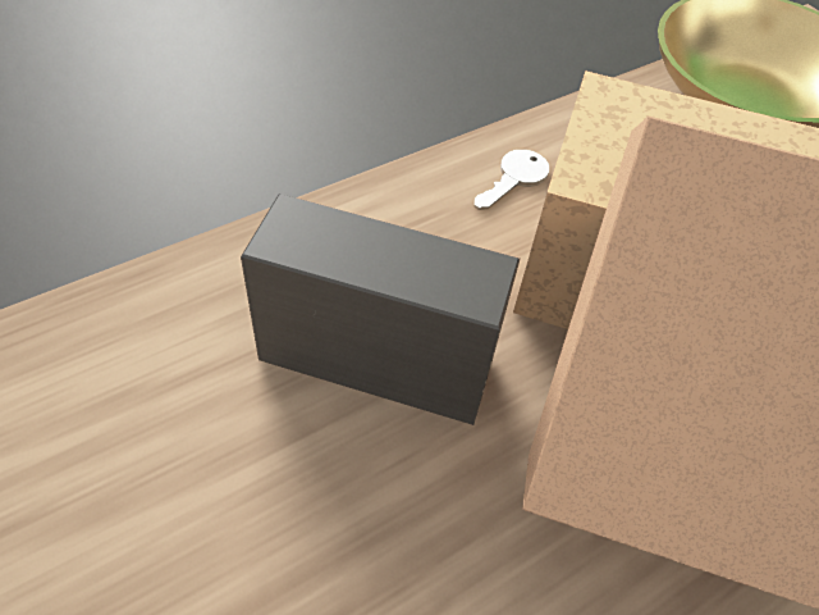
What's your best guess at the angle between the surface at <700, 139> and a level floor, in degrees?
around 47°
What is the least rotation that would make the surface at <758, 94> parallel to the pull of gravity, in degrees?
around 90°
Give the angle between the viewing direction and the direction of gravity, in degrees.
around 38°
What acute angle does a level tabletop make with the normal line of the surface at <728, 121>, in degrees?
around 90°
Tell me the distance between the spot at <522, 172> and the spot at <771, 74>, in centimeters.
around 16.6 cm
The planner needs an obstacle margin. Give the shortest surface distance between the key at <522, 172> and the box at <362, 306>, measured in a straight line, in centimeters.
around 7.5 cm
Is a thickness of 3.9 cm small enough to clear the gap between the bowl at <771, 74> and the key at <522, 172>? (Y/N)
Y
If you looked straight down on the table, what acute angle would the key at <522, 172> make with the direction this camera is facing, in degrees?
around 28°
